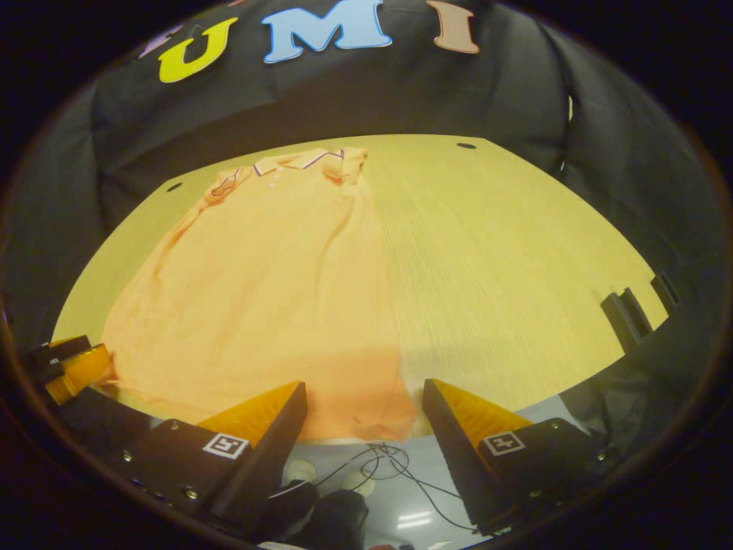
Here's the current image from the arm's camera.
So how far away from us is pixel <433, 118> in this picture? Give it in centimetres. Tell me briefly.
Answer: Measured from the camera, pixel <433, 118> is 57.6 centimetres away.
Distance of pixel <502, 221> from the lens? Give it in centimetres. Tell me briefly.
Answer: The camera sees pixel <502, 221> at a depth of 28.4 centimetres.
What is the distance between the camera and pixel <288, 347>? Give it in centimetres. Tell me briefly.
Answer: In this image, the depth of pixel <288, 347> is roughly 17.5 centimetres.
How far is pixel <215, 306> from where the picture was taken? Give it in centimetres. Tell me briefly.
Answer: The camera sees pixel <215, 306> at a depth of 20.2 centimetres.
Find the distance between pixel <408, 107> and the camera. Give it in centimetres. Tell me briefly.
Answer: The z-distance from the camera to pixel <408, 107> is 54.5 centimetres.
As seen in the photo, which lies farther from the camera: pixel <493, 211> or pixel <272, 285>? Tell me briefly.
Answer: For pixel <493, 211> versus pixel <272, 285>, the deeper object is pixel <493, 211>.
